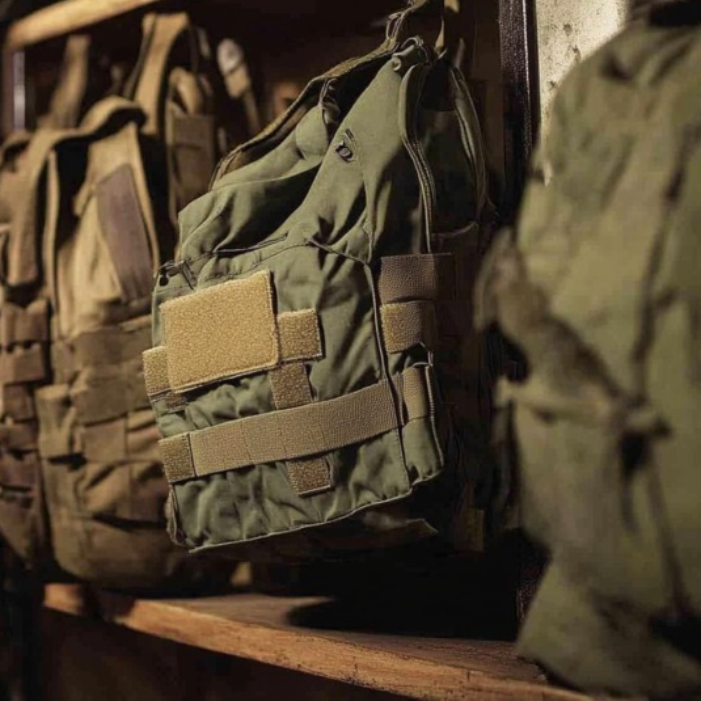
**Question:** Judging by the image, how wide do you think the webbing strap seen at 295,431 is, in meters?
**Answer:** 0.04 m.

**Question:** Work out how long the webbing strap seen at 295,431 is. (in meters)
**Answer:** 0.22 m.

